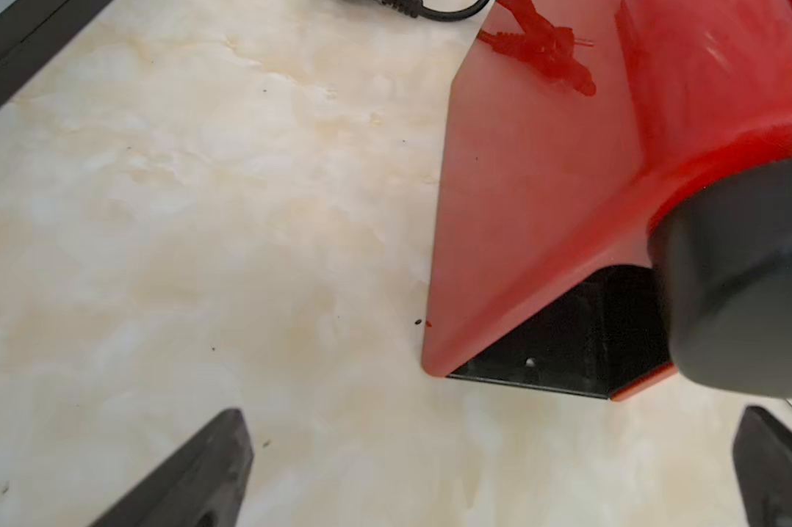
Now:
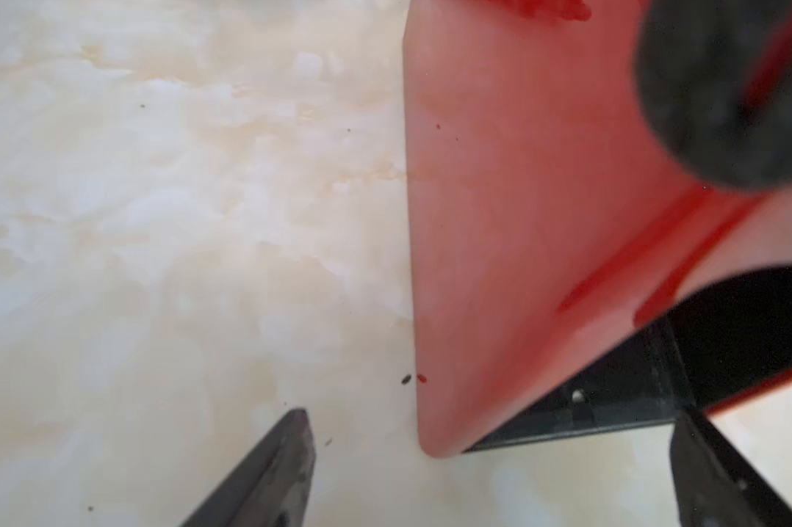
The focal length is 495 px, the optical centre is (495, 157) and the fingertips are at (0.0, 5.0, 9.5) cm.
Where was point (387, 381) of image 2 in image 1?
[405, 320]
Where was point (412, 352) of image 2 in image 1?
[425, 306]
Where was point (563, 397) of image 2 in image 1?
[521, 360]
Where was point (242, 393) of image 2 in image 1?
[312, 303]
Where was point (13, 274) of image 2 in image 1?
[175, 189]
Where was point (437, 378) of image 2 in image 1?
[439, 325]
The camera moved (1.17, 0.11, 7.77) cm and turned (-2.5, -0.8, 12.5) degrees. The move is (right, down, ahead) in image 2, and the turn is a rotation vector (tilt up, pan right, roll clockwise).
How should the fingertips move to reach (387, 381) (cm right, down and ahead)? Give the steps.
Match in image 1: (405, 320)
Lens distortion: small
Corrected for the turn = (405, 320) rotated by (2.5, 0.8, -12.5) degrees = (448, 311)
Shift in y = 311 − 381 = -70 px
Pixels from centre = 311 − 157 = 154 px
Depth = (focal length × move down − pixels from centre × move ahead) ÷ shift = (495 × 0.11 − 154 × 7.77) ÷ (-70) = (54.45 − 1196.58) ÷ (-70) = -1142.13 ÷ (-70) = 16.3 cm
Right of the camera ≈ -3.6 cm
Down from the camera ≈ 7.0 cm
Offset = (right, down, depth) − fingertips = (-3.6, 7.0, 16.3) − (0.0, 5.0, 9.5) = (-3.6, 2.0, 6.8) cm
Between the fingers? no
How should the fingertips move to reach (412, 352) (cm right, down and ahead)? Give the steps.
Match in image 1: (425, 306)
Lens distortion: small
Corrected for the turn = (425, 306) rotated by (2.5, 0.8, -12.5) degrees = (464, 293)
Shift in y = 293 − 352 = -59 px
Pixels from centre = 293 − 157 = 136 px
Depth = (focal length × move down − pixels from centre × move ahead) ÷ shift = (495 × 0.11 − 136 × 7.77) ÷ (-59) = (54.45 − 1056.72) ÷ (-59) = -1002.27 ÷ (-59) = 17.0 cm
Right of the camera ≈ -2.9 cm
Down from the camera ≈ 6.3 cm
Offset = (right, down, depth) − fingertips = (-2.9, 6.3, 17.0) − (0.0, 5.0, 9.5) = (-2.9, 1.3, 7.5) cm
Between the fingers? no
